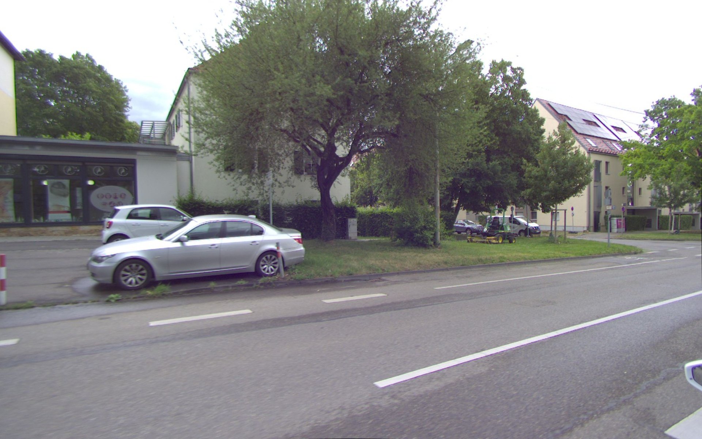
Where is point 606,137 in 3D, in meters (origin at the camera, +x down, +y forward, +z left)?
(-10.29, 45.61, -32.00)

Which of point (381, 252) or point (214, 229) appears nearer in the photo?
point (214, 229)

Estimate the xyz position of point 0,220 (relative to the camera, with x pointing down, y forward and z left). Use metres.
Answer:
(-0.09, 15.11, 14.83)

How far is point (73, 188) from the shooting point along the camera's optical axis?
679 inches

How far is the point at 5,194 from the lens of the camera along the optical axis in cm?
1530

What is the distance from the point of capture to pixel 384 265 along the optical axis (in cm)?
1067

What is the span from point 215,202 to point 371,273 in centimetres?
1078

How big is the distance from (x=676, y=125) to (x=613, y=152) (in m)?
5.53

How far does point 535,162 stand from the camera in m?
25.8

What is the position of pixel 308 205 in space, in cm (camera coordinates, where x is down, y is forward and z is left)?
(-91, 2020, 252)

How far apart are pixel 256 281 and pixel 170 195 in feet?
39.7

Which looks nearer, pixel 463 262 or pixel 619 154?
pixel 463 262

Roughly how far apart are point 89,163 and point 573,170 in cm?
2448

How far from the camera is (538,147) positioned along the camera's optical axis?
2233cm

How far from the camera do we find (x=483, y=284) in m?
8.62

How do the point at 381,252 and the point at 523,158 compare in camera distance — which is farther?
the point at 523,158

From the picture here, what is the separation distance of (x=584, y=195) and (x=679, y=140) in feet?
30.1

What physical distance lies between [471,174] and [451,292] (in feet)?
61.6

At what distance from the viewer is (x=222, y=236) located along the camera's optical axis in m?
8.45

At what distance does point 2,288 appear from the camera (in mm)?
7139

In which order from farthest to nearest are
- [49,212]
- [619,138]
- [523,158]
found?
[619,138], [523,158], [49,212]

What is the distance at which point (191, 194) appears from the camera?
16852 mm

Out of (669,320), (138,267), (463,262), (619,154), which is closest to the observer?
(669,320)
